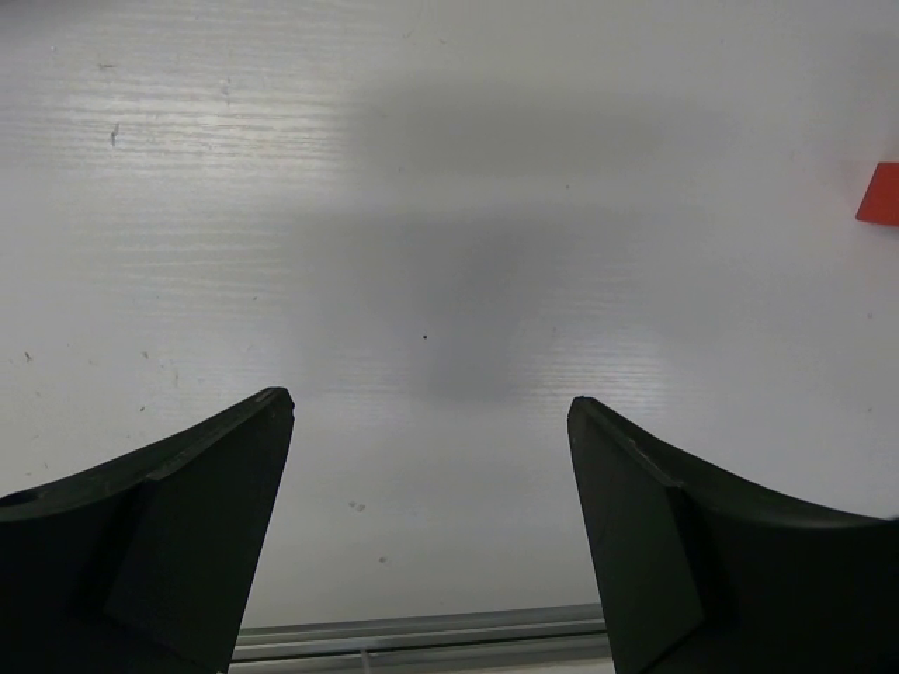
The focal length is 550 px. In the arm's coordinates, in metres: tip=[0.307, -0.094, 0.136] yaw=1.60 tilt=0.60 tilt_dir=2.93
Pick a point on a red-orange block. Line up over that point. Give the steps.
Red-orange block: at (878, 209)
Spot straight below the gripper: (397, 300)
Gap right in the picture ≈ 0.242 m
Gap up in the picture ≈ 0.042 m
Picture right, in the arm's axes = (cos(yaw), sin(yaw)) = (cos(1.60), sin(1.60)) = (-0.029, 1.000)
Picture up, in the arm's axes = (-sin(yaw), cos(yaw)) = (-1.000, -0.029)
Move = gap right × picture right + gap up × picture up = 0.242 × (-0.029, 1.000) + 0.042 × (-1.000, -0.029) = (-0.049, 0.241) m
New position = tip + move = (0.307, -0.094) + (-0.049, 0.241) = (0.258, 0.147) m
Length of the move = √((-0.049)² + 0.241²) = 0.246 m
Lined up already (within 0.02 m)? 0.246 ≥ 0.02, so no
